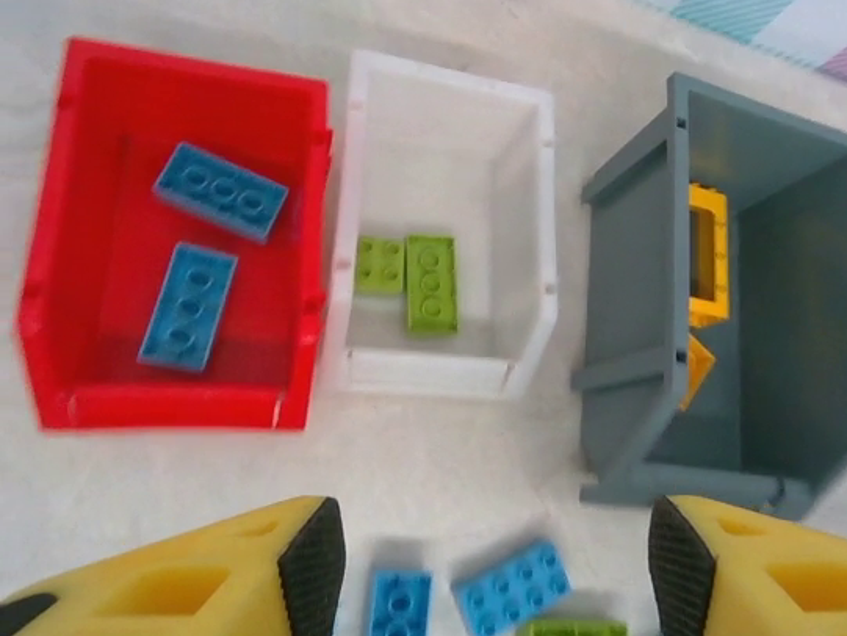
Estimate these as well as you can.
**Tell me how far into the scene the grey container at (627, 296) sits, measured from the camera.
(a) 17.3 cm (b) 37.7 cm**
b

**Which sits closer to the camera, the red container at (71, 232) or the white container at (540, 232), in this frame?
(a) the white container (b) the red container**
b

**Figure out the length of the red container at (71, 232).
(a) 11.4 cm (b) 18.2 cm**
b

